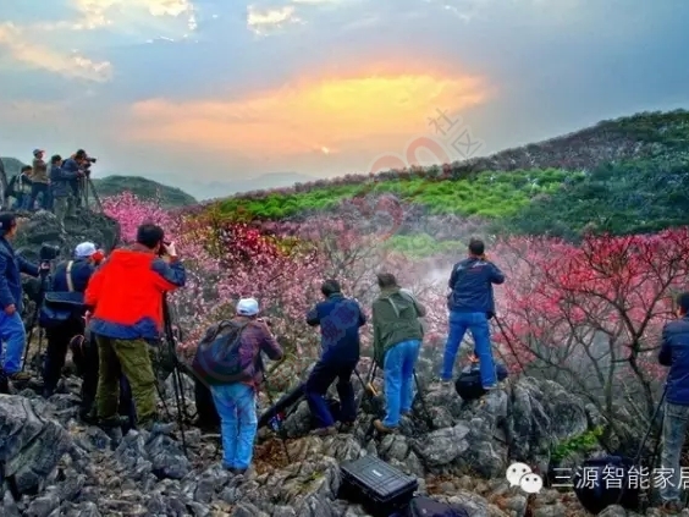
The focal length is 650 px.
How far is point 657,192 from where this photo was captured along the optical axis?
98.0 feet

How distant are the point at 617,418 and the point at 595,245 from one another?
406 cm

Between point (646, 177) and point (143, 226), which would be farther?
point (646, 177)

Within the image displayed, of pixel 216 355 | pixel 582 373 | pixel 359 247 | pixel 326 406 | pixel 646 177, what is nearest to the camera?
pixel 216 355

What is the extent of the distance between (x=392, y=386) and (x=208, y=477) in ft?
9.35

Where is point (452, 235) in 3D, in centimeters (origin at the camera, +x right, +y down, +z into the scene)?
(435, -93, 2608)

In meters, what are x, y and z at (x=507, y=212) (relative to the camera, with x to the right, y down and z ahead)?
(7.13, -2.03, 28.38)

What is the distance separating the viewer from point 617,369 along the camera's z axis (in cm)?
1430

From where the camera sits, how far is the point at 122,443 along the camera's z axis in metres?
7.57

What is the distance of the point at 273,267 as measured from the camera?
18284 mm

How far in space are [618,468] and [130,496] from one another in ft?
19.8

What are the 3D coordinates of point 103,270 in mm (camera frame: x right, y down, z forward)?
(-2786, 141, 7415)

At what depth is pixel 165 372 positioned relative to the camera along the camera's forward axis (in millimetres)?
10356

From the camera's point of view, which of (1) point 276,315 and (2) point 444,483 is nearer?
(2) point 444,483

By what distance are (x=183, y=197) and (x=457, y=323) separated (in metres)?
39.4

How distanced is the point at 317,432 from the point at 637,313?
28.1 feet

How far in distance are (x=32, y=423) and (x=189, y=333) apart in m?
9.45

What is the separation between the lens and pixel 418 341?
8813mm

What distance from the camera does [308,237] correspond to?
2276cm

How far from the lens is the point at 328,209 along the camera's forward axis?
31101 millimetres

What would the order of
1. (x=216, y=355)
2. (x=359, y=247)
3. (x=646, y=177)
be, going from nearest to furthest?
(x=216, y=355)
(x=359, y=247)
(x=646, y=177)

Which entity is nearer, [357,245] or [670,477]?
[670,477]

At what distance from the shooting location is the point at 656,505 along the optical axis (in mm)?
8453
